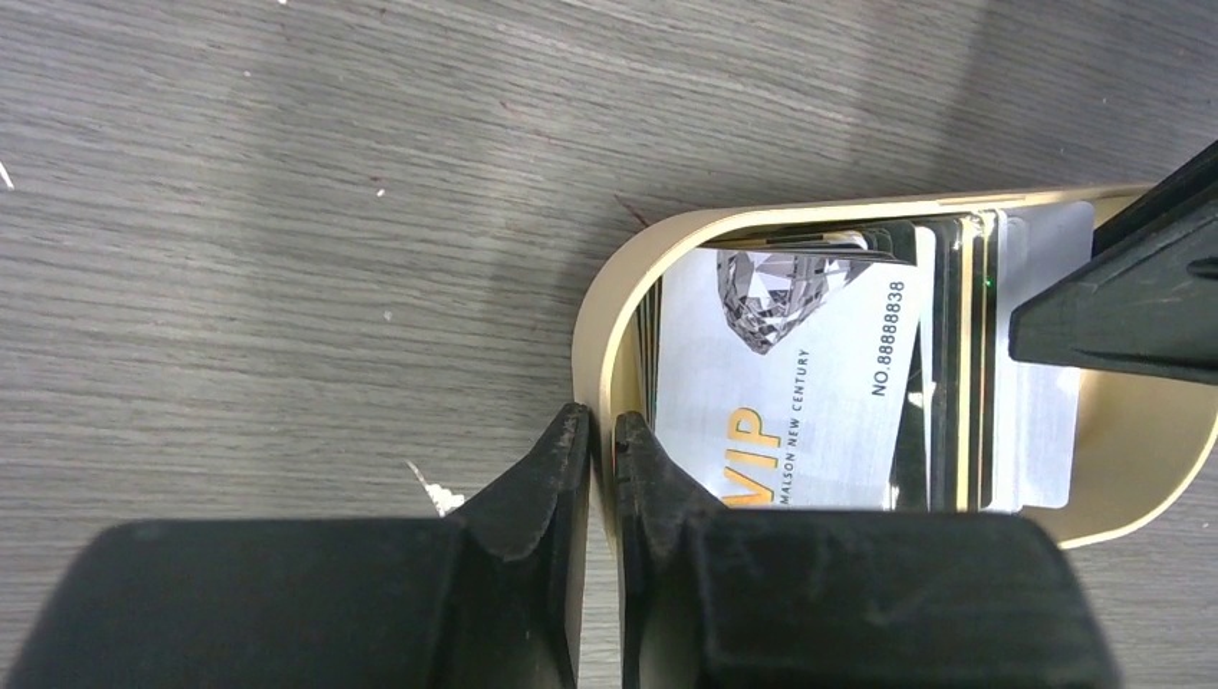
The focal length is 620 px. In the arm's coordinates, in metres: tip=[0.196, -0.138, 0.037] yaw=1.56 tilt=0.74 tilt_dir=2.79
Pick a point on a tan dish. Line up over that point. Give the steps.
Tan dish: at (1148, 416)
Going straight down, the gripper lands at: (573, 395)
Error right in the image ≈ 0.180 m
Error up in the image ≈ -0.012 m
Image right, in the arm's axes = (cos(yaw), sin(yaw)) = (cos(1.56), sin(1.56)) = (0.011, 1.000)
Image up, in the arm's axes = (-sin(yaw), cos(yaw)) = (-1.000, 0.011)
Move = error right × image right + error up × image up = 0.180 × (0.011, 1.000) + (-0.012) × (-1.000, 0.011) = (0.014, 0.180) m
New position = tip + move = (0.196, -0.138) + (0.014, 0.180) = (0.210, 0.042) m
Distance to move = √(0.014² + 0.180²) = 0.181 m
Already lined up (within 0.02 m)? 0.181 ≥ 0.02, so no
